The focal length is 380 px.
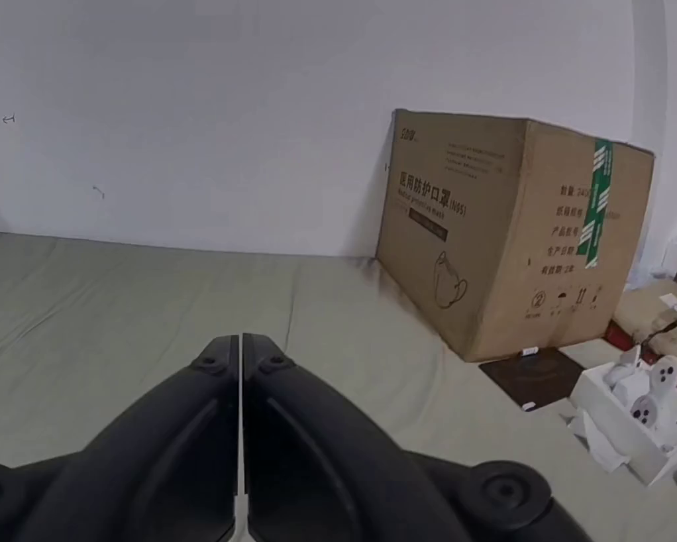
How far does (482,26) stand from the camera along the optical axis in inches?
42.14

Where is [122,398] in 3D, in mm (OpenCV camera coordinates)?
(-314, 214, 502)

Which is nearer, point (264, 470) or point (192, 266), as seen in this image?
point (264, 470)

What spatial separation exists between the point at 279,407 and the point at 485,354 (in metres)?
0.809

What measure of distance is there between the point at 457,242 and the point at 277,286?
45.7cm

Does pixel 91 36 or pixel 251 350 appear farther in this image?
pixel 91 36

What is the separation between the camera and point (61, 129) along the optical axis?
849 mm

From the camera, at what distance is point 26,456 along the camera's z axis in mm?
341

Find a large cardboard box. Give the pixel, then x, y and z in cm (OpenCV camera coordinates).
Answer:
[510, 226], at (32.9, -6.7, 68.0)

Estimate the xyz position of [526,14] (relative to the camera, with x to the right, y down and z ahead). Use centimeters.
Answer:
(76.6, -85.9, 108.8)

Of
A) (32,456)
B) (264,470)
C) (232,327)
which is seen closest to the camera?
(264,470)

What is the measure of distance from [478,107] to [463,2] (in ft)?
1.186

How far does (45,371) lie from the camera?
0.485 metres

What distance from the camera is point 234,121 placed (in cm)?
100.2

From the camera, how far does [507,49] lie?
1.130 m

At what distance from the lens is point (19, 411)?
39.5 centimetres

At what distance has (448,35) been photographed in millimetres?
1057

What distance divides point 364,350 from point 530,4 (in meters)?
1.325
